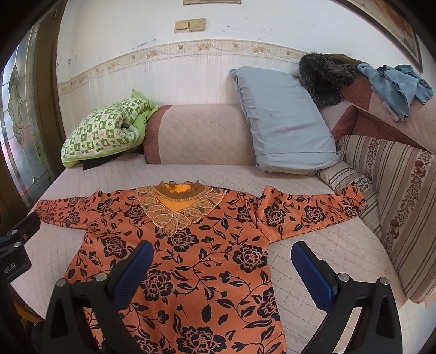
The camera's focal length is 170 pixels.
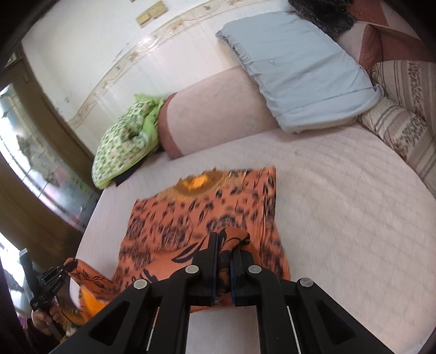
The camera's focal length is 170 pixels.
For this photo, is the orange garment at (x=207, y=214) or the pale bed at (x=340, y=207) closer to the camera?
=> The pale bed sits closer.
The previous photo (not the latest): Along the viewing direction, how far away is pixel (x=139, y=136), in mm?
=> Roughly 601 millimetres from the viewpoint.
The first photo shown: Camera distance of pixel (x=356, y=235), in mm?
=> Estimated at 377 millimetres.
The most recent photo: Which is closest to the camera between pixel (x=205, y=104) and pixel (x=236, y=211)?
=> Pixel (x=236, y=211), it seems.
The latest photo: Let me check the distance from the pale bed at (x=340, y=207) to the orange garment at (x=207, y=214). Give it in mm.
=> Roughly 302 millimetres in a straight line.
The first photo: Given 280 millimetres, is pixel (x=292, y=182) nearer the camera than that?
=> no
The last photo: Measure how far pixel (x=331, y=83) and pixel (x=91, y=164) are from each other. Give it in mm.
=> Somewhere around 1563 millimetres.
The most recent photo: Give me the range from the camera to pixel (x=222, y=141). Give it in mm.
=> 569 millimetres from the camera.
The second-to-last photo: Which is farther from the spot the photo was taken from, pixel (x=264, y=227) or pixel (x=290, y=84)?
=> Pixel (x=290, y=84) lies farther out.
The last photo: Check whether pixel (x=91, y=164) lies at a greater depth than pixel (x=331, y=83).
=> yes
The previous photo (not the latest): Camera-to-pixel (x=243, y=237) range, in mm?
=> Roughly 390 millimetres.
